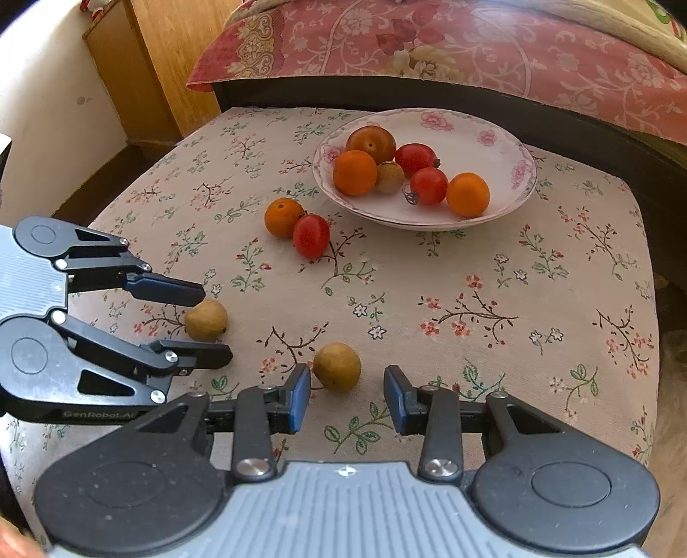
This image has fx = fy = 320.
<question>Relative to the red tomato at <311, 231>, is the white floral plate at <468, 144> on the left or the right in the image?</question>
<answer>right</answer>
<question>in this photo, which way does the orange fruit at <354, 167> have to slide to end up at the white floral plate at <468, 144>: right or left?</question>
<answer>right</answer>
<question>In the camera image, is the red tomato at <311, 231> up or down from the white floral plate at <468, 144>?</question>
<answer>down</answer>
<question>Does the red tomato at <311, 231> measure under 2 inches across?</question>
<answer>yes</answer>
